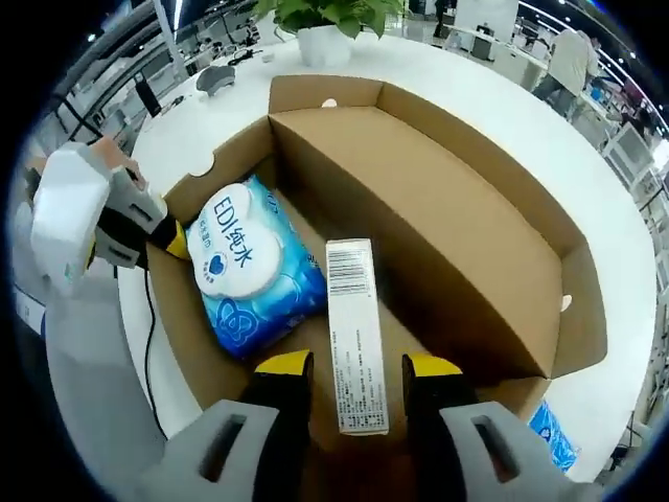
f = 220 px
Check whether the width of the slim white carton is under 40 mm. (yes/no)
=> Yes
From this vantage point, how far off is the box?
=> 125 mm
